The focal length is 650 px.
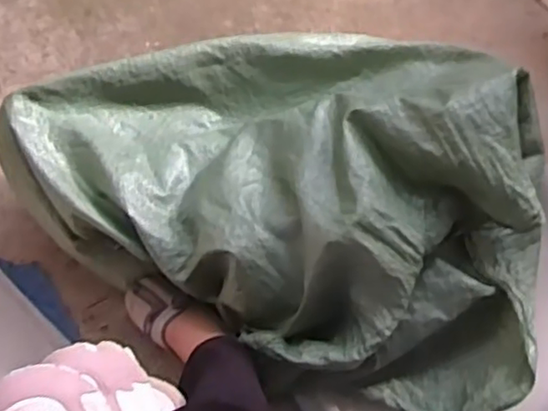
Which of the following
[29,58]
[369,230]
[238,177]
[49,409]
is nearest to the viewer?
[49,409]

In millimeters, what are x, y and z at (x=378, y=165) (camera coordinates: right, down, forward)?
(148, -56, 906)

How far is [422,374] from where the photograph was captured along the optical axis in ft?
3.170

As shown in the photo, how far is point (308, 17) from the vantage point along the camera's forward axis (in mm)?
1423

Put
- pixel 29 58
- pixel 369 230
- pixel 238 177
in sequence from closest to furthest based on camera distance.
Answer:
1. pixel 369 230
2. pixel 238 177
3. pixel 29 58

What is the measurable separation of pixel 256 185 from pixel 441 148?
268 mm

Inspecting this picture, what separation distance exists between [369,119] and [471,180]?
163 millimetres

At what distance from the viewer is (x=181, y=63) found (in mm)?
1037

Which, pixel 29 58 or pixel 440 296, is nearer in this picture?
pixel 440 296

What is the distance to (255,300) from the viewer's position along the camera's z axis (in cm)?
90.7

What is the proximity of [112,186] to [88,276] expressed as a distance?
18.8 centimetres

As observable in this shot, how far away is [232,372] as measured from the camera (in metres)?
0.758

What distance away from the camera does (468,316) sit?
101.1 centimetres

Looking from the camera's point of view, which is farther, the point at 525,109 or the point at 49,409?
the point at 525,109

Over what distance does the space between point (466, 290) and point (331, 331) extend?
7.93 inches

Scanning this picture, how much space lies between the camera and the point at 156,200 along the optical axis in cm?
95.8

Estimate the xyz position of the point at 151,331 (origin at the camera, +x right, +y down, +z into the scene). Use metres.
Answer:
(-0.171, 0.178, 0.969)

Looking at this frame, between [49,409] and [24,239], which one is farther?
[24,239]

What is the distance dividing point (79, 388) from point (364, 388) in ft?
1.507

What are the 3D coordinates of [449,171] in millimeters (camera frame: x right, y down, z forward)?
(243, -47, 877)

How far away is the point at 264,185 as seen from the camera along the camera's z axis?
948 millimetres

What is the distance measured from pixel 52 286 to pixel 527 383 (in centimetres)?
71.0

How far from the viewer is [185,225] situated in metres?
0.947
